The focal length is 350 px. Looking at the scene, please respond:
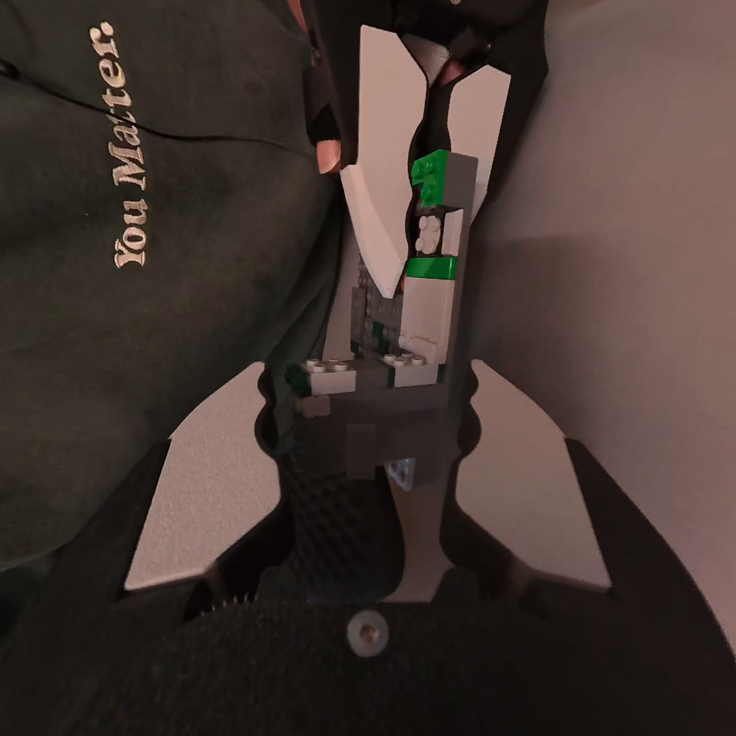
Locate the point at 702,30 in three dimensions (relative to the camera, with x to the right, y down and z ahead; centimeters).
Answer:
(11.6, -11.6, 12.8)

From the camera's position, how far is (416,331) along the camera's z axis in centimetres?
15.0

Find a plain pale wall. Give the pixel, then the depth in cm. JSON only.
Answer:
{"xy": [630, 283], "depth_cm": 14.0}

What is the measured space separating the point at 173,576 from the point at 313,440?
71 millimetres

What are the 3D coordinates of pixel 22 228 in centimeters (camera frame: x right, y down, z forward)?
(-17.5, -7.0, 18.4)

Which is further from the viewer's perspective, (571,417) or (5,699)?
(571,417)

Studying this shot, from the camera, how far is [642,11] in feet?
0.466

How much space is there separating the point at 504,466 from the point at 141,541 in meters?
0.076

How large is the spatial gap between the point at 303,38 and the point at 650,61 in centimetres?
21.7

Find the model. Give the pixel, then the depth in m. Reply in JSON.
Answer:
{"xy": [425, 311], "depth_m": 0.145}

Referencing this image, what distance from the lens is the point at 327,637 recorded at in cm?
4.7

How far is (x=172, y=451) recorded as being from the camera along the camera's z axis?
3.31 inches

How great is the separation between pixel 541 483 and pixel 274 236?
0.226 metres

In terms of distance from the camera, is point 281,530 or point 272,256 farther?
point 272,256

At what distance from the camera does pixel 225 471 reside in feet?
0.258

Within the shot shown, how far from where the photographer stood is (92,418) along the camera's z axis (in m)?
0.194

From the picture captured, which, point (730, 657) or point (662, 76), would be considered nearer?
point (730, 657)

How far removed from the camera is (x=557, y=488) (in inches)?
2.94

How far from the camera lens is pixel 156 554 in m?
0.062
